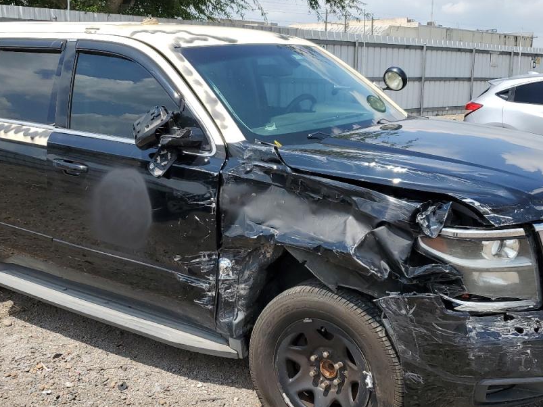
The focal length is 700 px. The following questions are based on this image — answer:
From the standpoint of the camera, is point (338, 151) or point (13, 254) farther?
point (13, 254)

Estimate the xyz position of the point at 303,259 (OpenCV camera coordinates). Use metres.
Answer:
(0.15, 0.26, 3.18)

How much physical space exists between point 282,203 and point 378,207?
49 centimetres

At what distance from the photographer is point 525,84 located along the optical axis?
10442 mm

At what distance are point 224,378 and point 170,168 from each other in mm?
1287

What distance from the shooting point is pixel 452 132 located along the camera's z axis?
3951 mm

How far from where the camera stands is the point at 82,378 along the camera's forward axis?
403 centimetres

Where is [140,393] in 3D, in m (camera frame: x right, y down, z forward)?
(-0.72, 1.05, 3.84)

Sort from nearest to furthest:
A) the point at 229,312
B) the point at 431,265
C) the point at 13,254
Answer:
the point at 431,265
the point at 229,312
the point at 13,254

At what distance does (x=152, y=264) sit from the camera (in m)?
3.78

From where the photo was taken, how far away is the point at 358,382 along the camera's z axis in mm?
3167

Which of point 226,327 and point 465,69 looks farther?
point 465,69

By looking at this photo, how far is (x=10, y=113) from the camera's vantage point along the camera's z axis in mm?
4542

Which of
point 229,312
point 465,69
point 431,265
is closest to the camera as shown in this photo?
point 431,265

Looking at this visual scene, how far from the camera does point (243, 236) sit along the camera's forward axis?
11.0 ft

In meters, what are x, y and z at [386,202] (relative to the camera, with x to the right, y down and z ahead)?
(0.49, 0.00, 2.95)

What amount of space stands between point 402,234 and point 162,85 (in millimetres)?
1625

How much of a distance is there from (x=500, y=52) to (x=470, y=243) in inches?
890

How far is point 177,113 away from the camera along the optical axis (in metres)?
3.63

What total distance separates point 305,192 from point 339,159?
9.1 inches

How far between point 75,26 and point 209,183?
1682mm

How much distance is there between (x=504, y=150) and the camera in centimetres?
352
